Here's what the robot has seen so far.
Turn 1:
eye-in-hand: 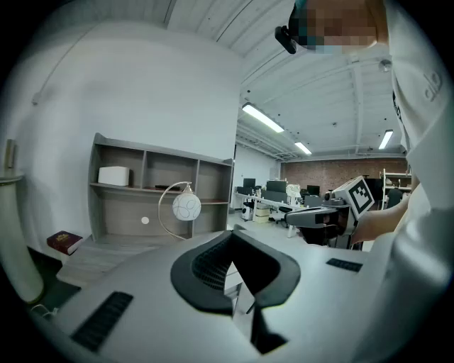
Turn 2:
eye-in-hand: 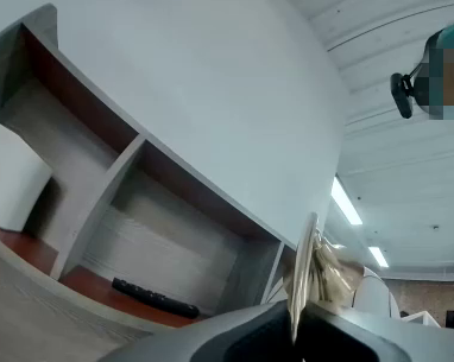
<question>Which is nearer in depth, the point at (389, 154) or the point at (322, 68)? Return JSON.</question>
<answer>{"estimate": "point at (322, 68)"}</answer>
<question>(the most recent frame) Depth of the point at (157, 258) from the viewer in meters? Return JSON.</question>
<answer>{"estimate_m": 0.35}</answer>
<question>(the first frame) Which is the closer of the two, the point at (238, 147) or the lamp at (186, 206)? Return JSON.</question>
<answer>{"estimate": "lamp at (186, 206)"}</answer>
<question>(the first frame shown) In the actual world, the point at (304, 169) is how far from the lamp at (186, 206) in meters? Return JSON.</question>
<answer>{"estimate_m": 5.73}</answer>
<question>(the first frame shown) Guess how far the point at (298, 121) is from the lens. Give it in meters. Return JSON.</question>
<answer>{"estimate_m": 2.45}</answer>
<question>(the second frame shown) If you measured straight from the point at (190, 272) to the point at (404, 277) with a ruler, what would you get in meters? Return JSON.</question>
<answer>{"estimate_m": 5.77}</answer>
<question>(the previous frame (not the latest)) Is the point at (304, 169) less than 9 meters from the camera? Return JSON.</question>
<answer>{"estimate": true}</answer>
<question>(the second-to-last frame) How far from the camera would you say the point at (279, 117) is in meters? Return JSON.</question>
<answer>{"estimate_m": 2.52}</answer>
